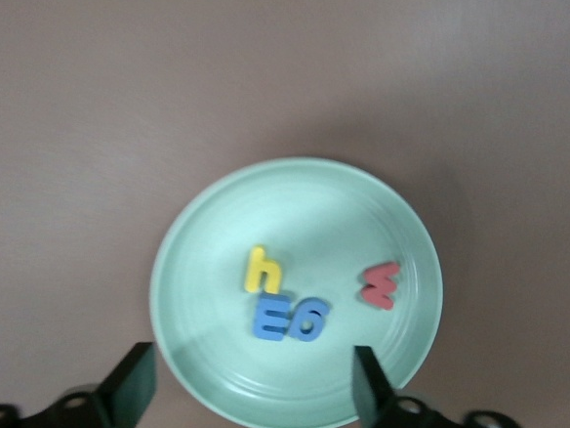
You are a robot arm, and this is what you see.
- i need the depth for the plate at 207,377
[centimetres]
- 27.5 cm
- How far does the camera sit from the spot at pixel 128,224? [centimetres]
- 26.9 cm
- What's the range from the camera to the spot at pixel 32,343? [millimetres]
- 279 mm
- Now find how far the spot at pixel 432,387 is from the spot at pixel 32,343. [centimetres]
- 31.5 cm
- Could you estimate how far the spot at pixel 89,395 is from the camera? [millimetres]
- 109 mm
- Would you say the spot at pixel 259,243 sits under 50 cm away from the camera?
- Yes
